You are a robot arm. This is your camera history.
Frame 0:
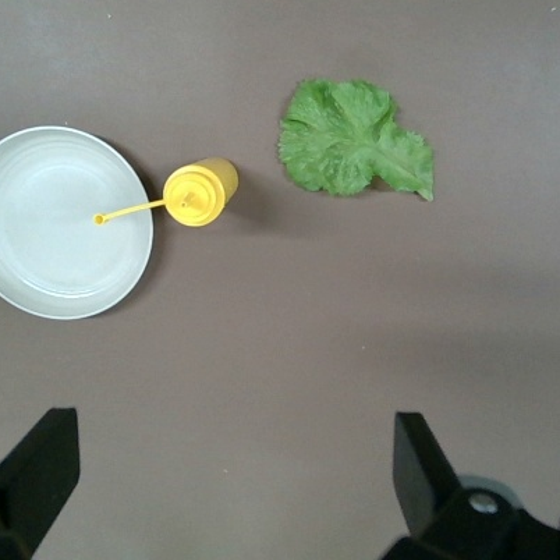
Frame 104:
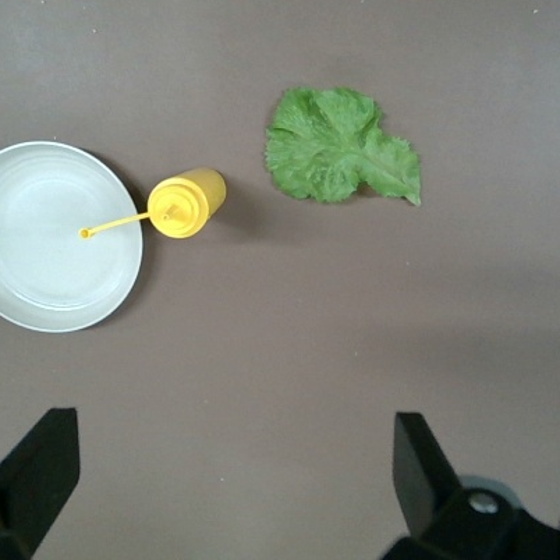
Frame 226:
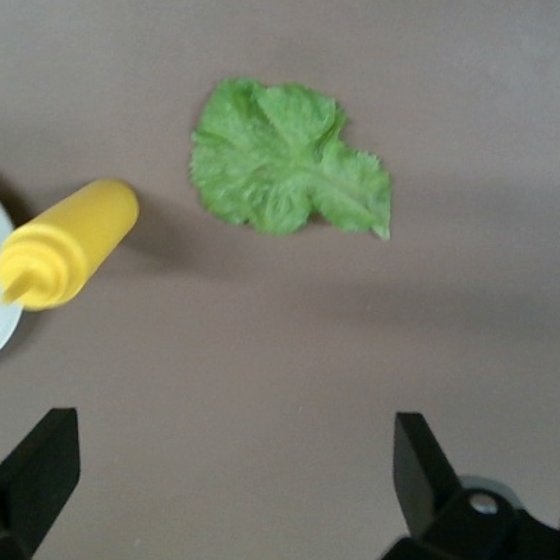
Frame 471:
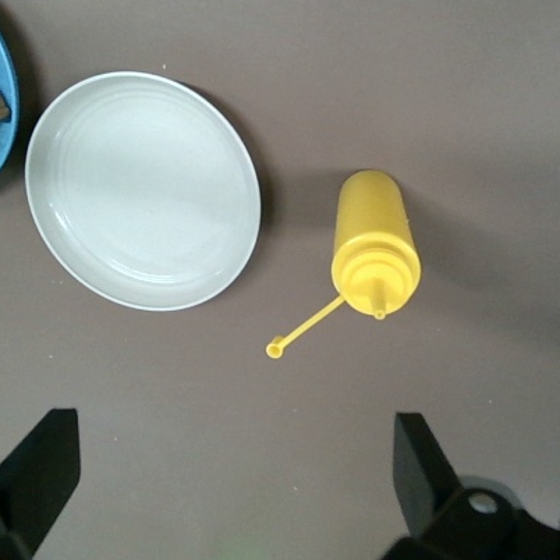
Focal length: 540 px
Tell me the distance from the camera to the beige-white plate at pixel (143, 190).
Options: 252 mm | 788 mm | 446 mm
446 mm
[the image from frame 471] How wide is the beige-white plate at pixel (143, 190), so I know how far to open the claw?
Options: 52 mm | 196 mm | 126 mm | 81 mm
196 mm
